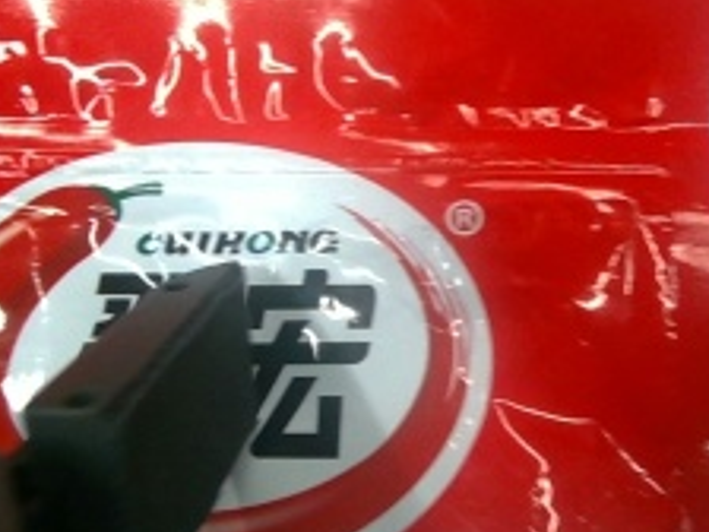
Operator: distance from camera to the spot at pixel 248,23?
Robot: About 11.2 centimetres.
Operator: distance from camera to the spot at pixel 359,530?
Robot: About 10.0 centimetres.
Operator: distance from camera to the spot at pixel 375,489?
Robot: About 10.1 centimetres.
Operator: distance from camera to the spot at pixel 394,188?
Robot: About 10.8 centimetres.
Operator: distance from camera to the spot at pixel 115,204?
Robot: About 11.4 centimetres.
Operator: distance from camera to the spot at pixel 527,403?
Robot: About 10.1 centimetres.
